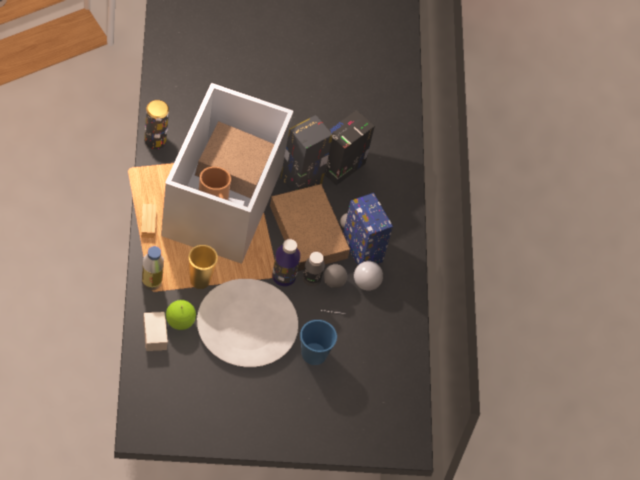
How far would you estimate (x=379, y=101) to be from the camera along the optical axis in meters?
4.619

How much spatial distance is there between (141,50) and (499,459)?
1.705m

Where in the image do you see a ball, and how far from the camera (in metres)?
[335,276], 4.272 metres

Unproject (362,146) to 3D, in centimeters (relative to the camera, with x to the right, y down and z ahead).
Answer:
(10.0, -22.1, 441.5)

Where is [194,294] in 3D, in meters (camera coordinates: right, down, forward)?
(-0.286, 0.124, 4.261)

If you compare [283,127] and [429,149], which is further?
[429,149]

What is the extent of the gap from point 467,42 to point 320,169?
170.1 cm

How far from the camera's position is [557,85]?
5.915m

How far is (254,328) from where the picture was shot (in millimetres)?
4227

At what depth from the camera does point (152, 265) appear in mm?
4170

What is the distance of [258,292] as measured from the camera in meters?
4.271

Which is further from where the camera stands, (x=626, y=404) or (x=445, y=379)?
(x=626, y=404)

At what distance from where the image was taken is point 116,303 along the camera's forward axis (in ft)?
17.388

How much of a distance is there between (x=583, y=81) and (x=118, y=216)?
61.63 inches

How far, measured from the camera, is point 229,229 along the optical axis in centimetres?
421.9

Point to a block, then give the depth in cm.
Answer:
(148, 221), 432.3 cm

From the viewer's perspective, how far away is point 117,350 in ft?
17.124

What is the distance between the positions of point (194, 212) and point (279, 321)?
314mm

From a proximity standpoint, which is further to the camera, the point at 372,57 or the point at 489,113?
the point at 489,113
